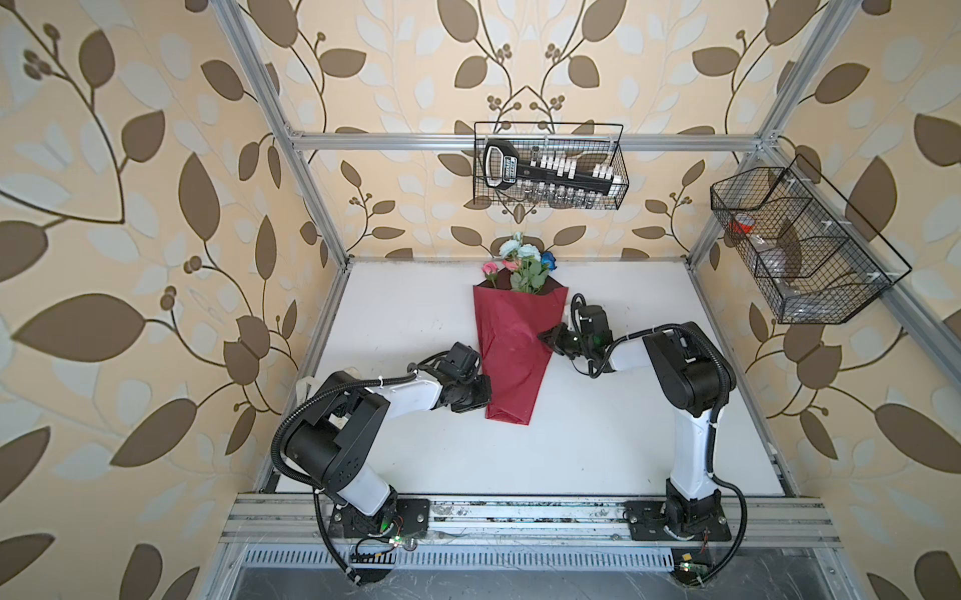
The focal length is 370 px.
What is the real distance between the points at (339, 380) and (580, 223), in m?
0.885
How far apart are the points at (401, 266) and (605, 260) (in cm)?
68.6
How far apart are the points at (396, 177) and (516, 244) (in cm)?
40.9
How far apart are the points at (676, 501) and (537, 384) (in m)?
0.383
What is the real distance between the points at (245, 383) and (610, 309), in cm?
94.9
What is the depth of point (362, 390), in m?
0.512
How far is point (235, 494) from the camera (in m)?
0.787
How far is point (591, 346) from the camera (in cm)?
84.0
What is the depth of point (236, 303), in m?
0.792
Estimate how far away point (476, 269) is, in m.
1.209
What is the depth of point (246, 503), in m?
0.786
